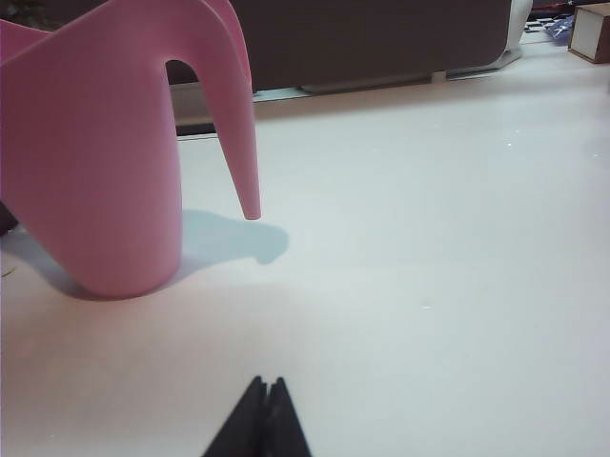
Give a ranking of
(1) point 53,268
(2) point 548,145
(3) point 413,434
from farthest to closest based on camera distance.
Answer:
(2) point 548,145 > (1) point 53,268 > (3) point 413,434

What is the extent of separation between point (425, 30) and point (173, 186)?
54.7 cm

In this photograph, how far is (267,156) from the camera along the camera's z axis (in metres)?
0.567

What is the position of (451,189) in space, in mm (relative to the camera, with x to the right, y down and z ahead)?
(141, -37, 436)

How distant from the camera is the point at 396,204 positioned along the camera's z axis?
42.5cm

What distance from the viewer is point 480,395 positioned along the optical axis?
243mm

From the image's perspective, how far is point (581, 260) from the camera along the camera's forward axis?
32.6 cm

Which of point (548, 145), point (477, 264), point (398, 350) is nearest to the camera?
point (398, 350)

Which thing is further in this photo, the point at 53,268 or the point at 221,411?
the point at 53,268

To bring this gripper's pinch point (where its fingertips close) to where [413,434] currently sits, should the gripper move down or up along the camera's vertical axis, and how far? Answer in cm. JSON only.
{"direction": "down", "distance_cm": 7.2}

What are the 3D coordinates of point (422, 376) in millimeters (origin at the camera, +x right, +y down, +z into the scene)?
(66, 89, 257)

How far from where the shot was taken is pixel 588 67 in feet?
2.353

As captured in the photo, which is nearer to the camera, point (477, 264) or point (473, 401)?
point (473, 401)

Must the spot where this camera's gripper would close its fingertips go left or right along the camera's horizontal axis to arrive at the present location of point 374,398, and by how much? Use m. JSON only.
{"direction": "right", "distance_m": 0.045}

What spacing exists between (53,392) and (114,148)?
16.4 centimetres

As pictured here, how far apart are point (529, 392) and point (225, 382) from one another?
0.177 meters

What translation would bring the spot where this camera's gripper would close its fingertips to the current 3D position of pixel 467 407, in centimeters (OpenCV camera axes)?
(9.5, 6.2, 14.2)

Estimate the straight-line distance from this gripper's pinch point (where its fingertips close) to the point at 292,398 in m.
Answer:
0.173

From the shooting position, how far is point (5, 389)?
286 mm

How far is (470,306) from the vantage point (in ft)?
0.986

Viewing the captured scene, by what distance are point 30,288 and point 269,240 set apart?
0.212 m

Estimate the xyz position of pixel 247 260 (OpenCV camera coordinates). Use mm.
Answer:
(-55, 29, 377)

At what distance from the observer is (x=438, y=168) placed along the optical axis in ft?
1.574

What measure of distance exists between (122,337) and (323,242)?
0.177 meters

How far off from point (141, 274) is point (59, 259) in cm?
5.7

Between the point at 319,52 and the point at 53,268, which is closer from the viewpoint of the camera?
the point at 53,268

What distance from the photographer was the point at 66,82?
224mm
